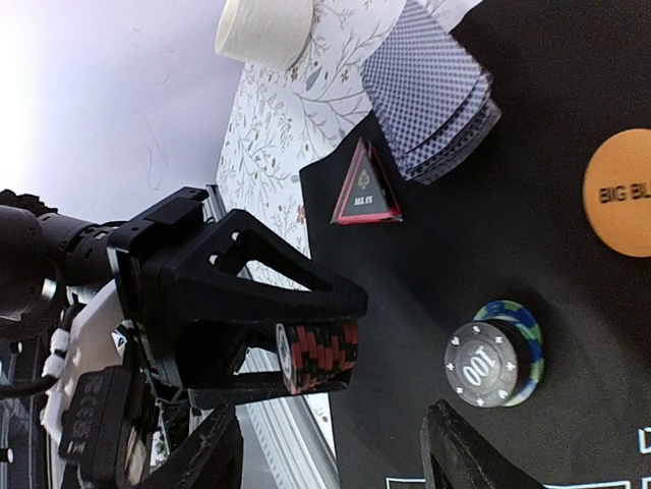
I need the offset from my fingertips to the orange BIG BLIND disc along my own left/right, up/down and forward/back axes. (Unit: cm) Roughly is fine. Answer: right: 11 centimetres, then up: 7 centimetres, then forward: 4 centimetres
